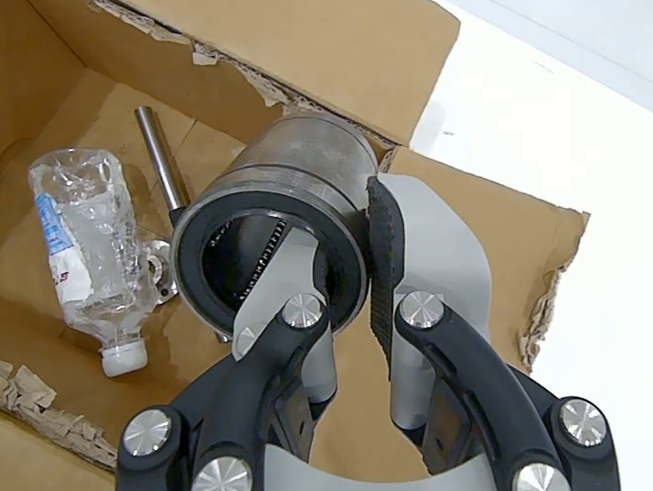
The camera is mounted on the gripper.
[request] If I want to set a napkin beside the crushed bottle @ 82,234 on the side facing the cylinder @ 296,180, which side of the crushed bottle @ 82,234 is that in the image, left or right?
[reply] right
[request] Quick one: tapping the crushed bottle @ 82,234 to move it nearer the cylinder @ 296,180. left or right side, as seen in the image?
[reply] left
